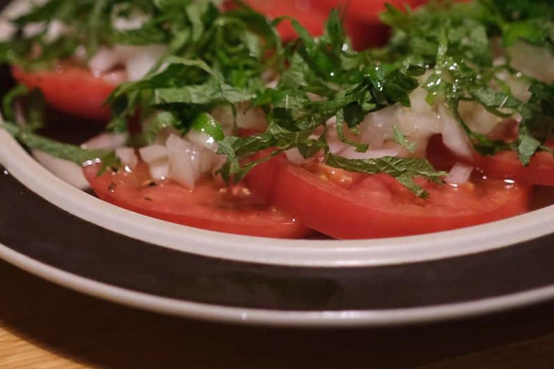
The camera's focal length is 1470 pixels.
Measured from the camera, the sliced tomato seen at (387,201) is 390 mm away.
The spot at (198,50) sits 435 mm from the camera.
The spot at (292,148) has a depth from the camera of 402 mm.
As far as I can tell, the spot at (499,92) is 407 mm from the camera.
In camera coordinates, the spot at (157,52) has a depth of 448 mm.
